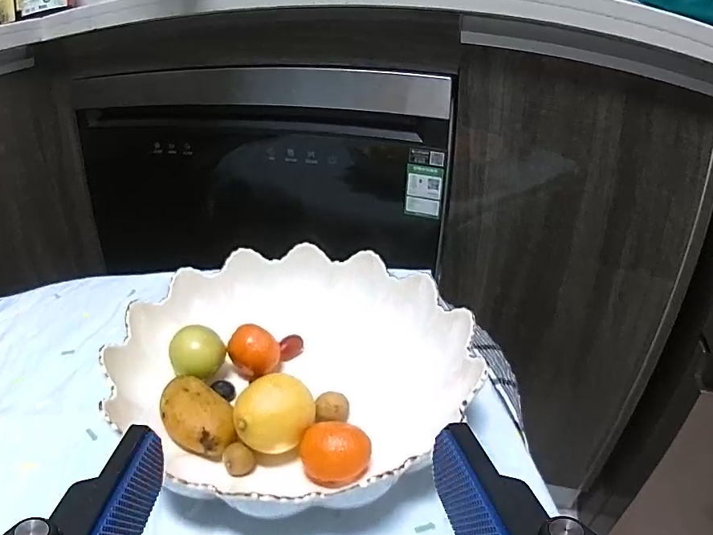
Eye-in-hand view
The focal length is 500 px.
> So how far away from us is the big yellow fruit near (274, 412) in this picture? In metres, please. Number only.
0.314
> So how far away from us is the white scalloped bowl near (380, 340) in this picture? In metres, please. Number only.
0.430
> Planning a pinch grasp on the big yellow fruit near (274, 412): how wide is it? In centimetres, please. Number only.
5.5
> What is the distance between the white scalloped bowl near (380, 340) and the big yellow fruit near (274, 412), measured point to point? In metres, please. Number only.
0.150
